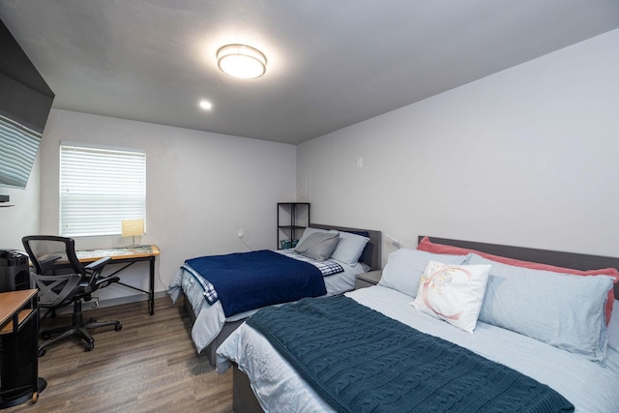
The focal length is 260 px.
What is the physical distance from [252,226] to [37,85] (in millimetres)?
2944

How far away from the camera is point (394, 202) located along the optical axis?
9.98 ft

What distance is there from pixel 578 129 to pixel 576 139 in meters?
0.07

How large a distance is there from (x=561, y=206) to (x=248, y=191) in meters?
3.79

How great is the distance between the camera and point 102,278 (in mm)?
2725

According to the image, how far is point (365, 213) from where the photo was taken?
3.44m

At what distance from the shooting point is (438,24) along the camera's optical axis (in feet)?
5.22

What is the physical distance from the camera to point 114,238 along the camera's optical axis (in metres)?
3.45

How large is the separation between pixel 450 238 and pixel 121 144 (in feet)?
13.3

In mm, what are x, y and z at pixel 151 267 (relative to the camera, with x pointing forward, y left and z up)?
(3229, 1927, -742)

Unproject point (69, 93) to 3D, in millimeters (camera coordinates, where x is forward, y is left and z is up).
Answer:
(2641, 2395, 1128)

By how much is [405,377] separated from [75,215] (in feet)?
13.1

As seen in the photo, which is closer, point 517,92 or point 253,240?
point 517,92

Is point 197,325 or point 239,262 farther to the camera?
point 239,262

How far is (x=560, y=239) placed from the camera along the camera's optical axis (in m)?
1.86

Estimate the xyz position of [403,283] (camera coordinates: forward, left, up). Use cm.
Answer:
(209, -74, -61)

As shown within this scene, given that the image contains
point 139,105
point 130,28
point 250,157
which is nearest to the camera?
point 130,28

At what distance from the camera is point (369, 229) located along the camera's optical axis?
3.37 m

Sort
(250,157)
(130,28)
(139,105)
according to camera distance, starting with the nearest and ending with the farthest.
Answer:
(130,28) < (139,105) < (250,157)

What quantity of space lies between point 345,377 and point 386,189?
241 centimetres

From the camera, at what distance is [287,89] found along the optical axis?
251 cm

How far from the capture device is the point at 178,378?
6.78ft

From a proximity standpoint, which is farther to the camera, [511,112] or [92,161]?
[92,161]
